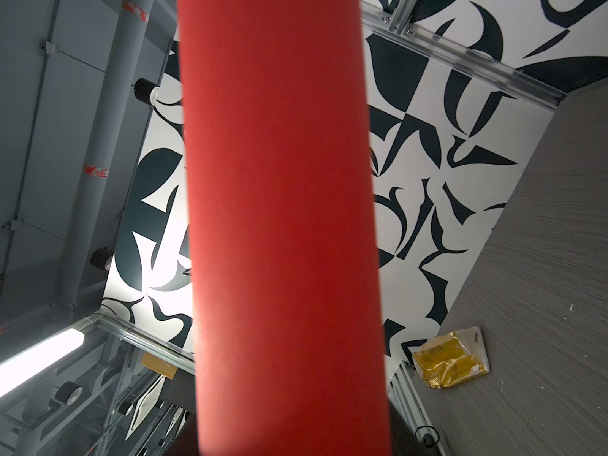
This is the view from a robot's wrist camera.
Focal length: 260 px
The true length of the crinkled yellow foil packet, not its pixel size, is 151 millimetres.
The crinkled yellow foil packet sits 527 millimetres from the camera.
